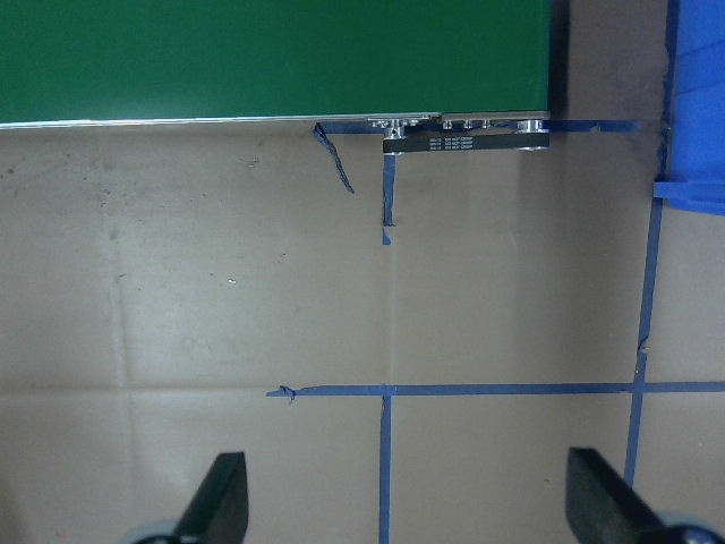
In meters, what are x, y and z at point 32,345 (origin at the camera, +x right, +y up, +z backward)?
(-0.307, -0.068, -0.485)

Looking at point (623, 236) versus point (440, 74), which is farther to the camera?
point (623, 236)

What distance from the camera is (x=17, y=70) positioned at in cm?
37.5

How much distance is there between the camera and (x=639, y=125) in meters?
0.453

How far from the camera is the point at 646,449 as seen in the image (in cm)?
50.8

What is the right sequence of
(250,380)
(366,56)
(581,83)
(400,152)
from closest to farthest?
1. (366,56)
2. (400,152)
3. (581,83)
4. (250,380)

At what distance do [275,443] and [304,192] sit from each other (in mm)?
240

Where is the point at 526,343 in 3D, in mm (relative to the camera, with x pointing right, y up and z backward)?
(149, -67, -488)

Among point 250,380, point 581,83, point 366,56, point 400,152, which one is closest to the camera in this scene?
point 366,56

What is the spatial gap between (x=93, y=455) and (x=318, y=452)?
0.217 m

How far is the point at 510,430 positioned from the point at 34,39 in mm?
507

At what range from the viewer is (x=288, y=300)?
479 millimetres

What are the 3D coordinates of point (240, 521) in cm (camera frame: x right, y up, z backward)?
(-3.3, -6.6, -13.9)

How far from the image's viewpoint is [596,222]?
1.537ft

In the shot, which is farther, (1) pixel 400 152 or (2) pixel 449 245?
(2) pixel 449 245

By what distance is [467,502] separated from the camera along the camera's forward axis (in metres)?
0.516

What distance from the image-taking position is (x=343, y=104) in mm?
379

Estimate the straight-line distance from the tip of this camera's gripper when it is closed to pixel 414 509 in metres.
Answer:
0.400

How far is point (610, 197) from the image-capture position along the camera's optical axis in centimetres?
46.5

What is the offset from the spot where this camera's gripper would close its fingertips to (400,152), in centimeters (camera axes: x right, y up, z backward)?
(1.6, 15.1, -25.0)

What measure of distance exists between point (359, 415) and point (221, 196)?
238 millimetres

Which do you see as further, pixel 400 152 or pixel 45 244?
pixel 45 244

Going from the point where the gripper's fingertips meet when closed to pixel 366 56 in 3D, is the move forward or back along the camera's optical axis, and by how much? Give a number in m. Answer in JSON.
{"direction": "forward", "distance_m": 0.215}

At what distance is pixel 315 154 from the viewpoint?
0.456m

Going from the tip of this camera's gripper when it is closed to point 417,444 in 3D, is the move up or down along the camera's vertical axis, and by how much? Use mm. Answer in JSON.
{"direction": "down", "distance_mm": 108}

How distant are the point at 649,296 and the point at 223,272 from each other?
38.8cm

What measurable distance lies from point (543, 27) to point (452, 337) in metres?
0.264
